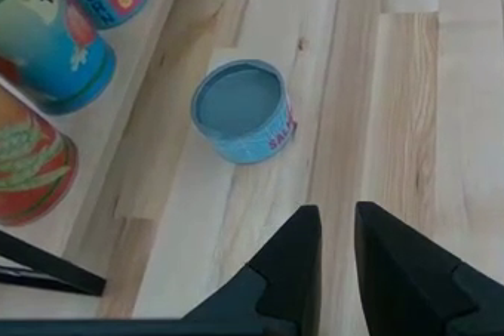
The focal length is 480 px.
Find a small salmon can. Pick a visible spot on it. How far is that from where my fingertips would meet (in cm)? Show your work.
Where the fingertips would meet: pixel (335, 225), depth: about 11.0 cm
Small salmon can: pixel (242, 113), depth: about 32.4 cm
Ahead = object depth - fingertip depth = 32.4 - 11.0 = 21.4 cm
Right of the fingertips: about -4.3 cm
Down from the fingertips: about -3.8 cm
Total distance = sqrt(ahead^2 + right^2 + down^2) = sqrt(21.4^2 + (-4.3)^2 + (-3.8)^2) = 22.2 cm
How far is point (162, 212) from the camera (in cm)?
32.8
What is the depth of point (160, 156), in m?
0.353
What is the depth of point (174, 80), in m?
0.389
